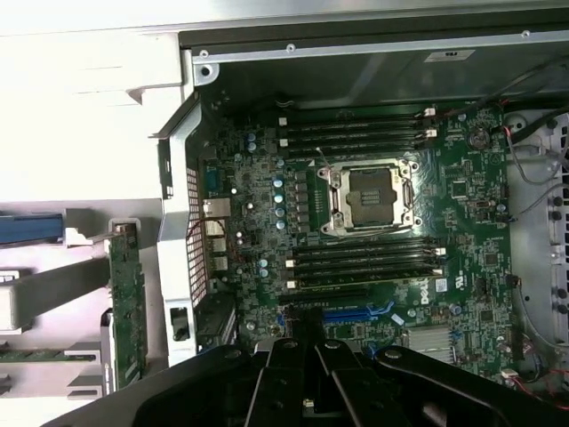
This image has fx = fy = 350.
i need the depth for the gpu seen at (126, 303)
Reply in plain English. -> Along the camera's viewing axis, the gpu seen at (126, 303) is 30.8 cm out.
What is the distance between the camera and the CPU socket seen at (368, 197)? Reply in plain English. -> The CPU socket seen at (368, 197) sits 34.8 cm from the camera.
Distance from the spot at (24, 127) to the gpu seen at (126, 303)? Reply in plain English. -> The gpu seen at (126, 303) and the spot at (24, 127) sit about 22.5 cm from each other.
